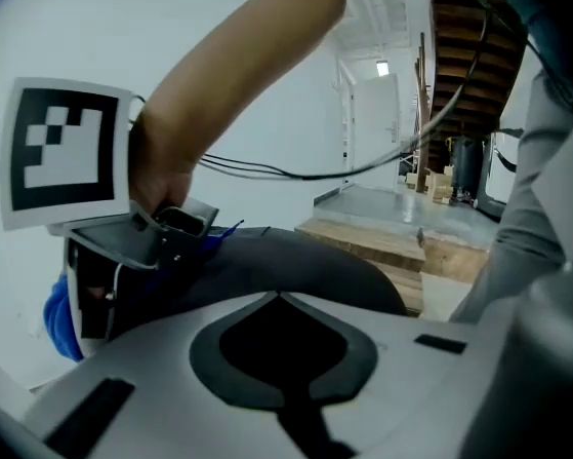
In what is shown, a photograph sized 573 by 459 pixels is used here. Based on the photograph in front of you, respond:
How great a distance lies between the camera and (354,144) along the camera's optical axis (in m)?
2.540

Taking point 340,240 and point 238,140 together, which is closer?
point 238,140

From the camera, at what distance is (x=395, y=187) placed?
2.255 m

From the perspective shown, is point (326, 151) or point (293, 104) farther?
point (326, 151)

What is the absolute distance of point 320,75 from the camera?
45.38 inches

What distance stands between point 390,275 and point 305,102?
4.755 feet

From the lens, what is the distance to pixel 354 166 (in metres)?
2.709

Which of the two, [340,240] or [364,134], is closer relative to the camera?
[340,240]

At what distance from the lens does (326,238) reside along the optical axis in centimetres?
114.8

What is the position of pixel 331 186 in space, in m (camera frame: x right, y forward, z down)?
(0.569, 1.855, -0.533)

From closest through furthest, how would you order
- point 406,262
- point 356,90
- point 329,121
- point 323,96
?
1. point 406,262
2. point 323,96
3. point 329,121
4. point 356,90

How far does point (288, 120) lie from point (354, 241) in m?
0.986

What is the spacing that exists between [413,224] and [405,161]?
117.16 inches

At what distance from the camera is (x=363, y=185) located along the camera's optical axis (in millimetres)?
2702

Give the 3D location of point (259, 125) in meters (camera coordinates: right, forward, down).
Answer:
(-0.149, 0.773, -0.600)

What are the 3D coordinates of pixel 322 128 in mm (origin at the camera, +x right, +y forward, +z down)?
(384, 1390, -1027)

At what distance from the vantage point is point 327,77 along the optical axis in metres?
1.274

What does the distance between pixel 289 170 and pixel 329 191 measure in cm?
87.3

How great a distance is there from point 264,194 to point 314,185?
2.253ft

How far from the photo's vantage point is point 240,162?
738 millimetres

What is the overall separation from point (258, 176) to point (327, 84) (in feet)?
4.976

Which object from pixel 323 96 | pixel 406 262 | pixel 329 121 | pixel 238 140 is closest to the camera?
pixel 238 140

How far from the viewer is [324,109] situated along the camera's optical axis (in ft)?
4.421
